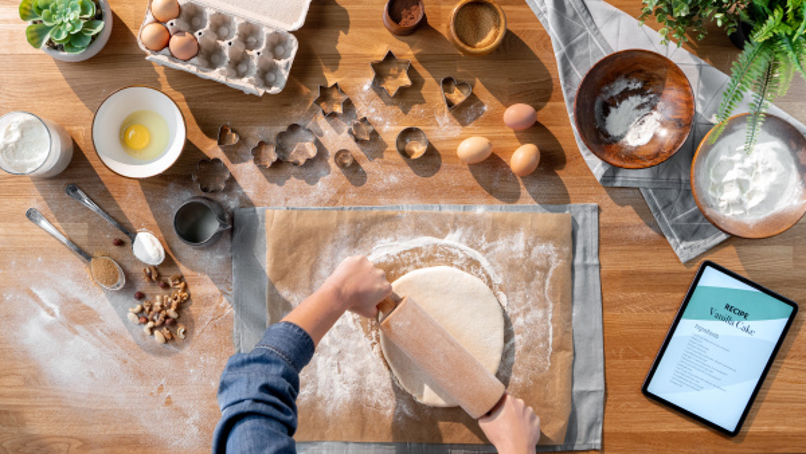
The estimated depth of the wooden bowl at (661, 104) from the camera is 977 mm.
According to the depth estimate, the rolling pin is 908 mm from the camera.
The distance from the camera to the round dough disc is 995 mm.
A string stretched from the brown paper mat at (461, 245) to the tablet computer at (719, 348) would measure 473 mm.
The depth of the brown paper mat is 1010 mm.
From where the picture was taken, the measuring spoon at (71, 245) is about 991 mm away.
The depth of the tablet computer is 1005 mm.
